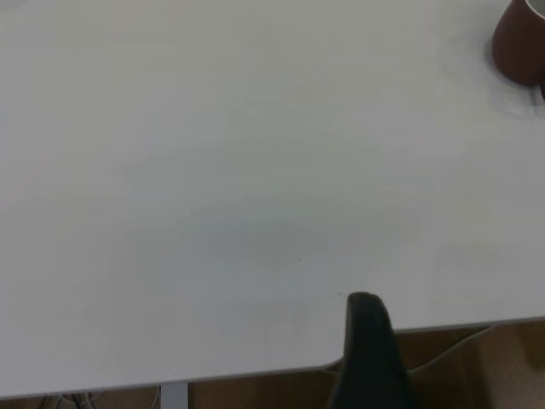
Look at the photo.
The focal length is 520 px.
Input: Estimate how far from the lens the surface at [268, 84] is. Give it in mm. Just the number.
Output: 571
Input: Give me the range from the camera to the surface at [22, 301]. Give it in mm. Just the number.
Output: 476
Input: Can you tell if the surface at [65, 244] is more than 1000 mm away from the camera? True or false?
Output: false
